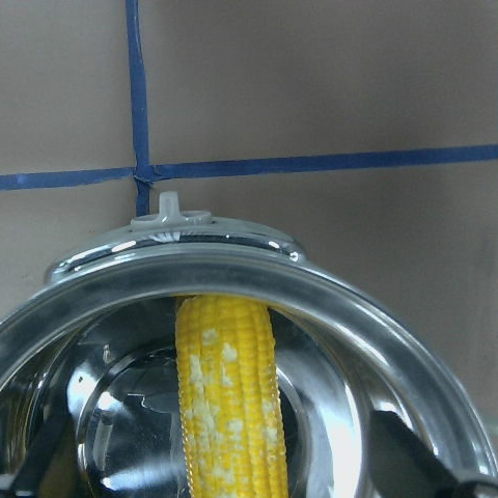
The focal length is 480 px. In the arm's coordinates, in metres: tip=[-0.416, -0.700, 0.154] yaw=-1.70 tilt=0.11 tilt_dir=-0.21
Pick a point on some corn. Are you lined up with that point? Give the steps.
Corn: at (224, 341)
Where the gripper would land: (208, 378)
Gap right in the image ≈ 0.008 m
Gap up in the image ≈ 0.016 m
Image right, in the arm's axes = (cos(yaw), sin(yaw)) = (cos(-1.70), sin(-1.70)) = (-0.129, -0.992)
Image up, in the arm's axes = (-sin(yaw), cos(yaw)) = (0.992, -0.129)
Move = gap right × image right + gap up × image up = 0.008 × (-0.129, -0.992) + 0.016 × (0.992, -0.129) = (0.015, -0.010) m
New position = tip + move = (-0.416, -0.700) + (0.015, -0.010) = (-0.401, -0.710) m
Distance to move = √(0.015² + (-0.010)²) = 0.018 m
Lined up (within 0.02 m)? 0.018 < 0.02, so yes
